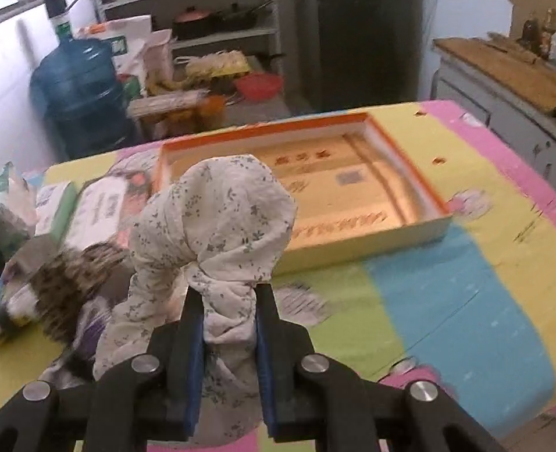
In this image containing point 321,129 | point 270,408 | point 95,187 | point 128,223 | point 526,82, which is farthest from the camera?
point 526,82

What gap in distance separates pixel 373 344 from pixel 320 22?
1.902 meters

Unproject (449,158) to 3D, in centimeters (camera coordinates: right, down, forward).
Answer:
(24.2, -8.9, 45.4)

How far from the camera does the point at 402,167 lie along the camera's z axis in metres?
0.421

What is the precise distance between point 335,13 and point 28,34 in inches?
61.18

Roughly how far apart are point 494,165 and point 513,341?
0.899ft

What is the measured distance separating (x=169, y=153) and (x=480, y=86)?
3.348ft

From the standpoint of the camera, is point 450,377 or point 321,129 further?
point 321,129

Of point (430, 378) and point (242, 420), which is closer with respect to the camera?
point (242, 420)

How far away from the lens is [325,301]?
311mm

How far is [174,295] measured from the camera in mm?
131

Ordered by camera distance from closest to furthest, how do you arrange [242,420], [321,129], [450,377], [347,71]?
[242,420] < [450,377] < [321,129] < [347,71]

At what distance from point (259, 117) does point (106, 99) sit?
0.517 metres

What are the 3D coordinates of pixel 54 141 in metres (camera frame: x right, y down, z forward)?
(-0.734, -0.273, 0.990)

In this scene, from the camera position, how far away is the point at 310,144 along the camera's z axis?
489 millimetres

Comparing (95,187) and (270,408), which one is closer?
(270,408)

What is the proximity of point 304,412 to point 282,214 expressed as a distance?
0.203ft

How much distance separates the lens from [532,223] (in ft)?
1.162

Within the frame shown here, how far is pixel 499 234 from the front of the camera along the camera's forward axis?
1.142ft

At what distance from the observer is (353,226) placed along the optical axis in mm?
370

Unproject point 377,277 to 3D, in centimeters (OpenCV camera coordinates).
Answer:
(9.4, 4.9, 32.6)

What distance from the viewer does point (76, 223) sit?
0.316 m

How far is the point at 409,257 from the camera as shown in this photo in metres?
0.339
